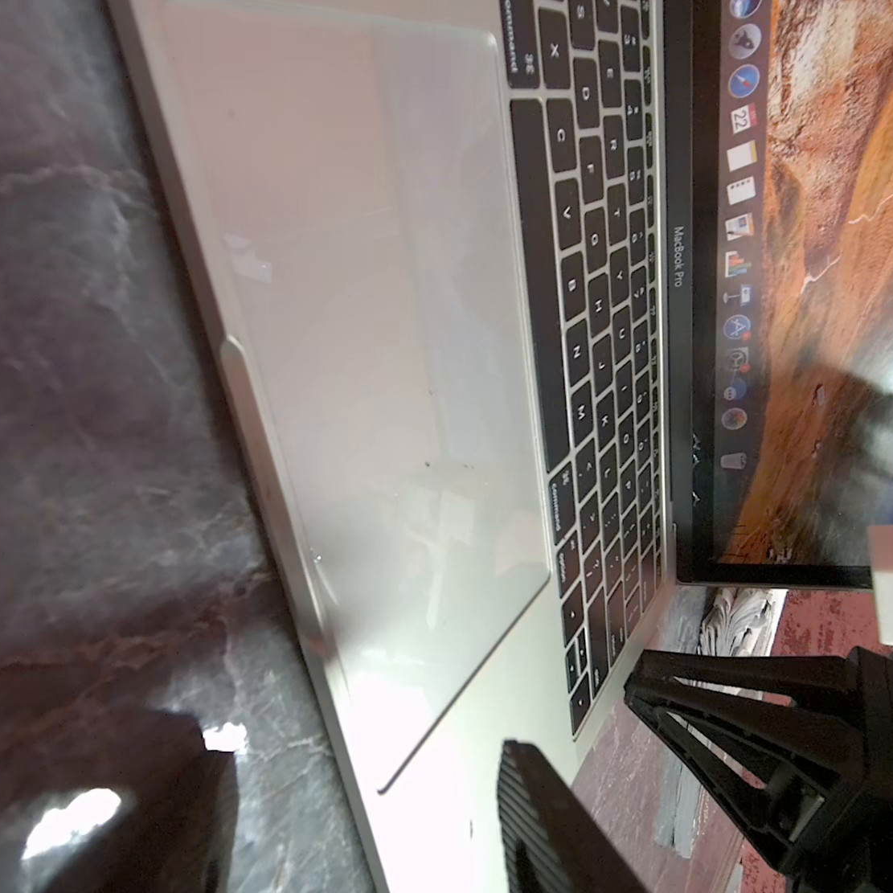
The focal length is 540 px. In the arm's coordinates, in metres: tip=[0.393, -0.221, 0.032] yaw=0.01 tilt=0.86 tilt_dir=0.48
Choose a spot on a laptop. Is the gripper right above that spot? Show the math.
Laptop: at (623, 319)
Spot straight below the gripper: (294, 723)
Gap right in the picture ≈ 0.142 m
Gap up in the picture ≈ 0.087 m
Picture right, in the arm's axes = (cos(yaw), sin(yaw)) = (cos(0.01), sin(0.01)) = (1.000, 0.010)
Picture up, in the arm's axes = (-sin(yaw), cos(yaw)) = (-0.010, 1.000)
Move = gap right · picture right + gap up · picture up = 0.142 · (1.000, 0.010) + 0.087 · (-0.010, 1.000) = (0.141, 0.088) m
Target = tip + move = (0.393, -0.221) + (0.141, 0.088) = (0.534, -0.133) m
Length of the move = √(0.141² + 0.088²) = 0.166 m
Lined up (within 0.02 m)? 0.166 ≥ 0.02, so no
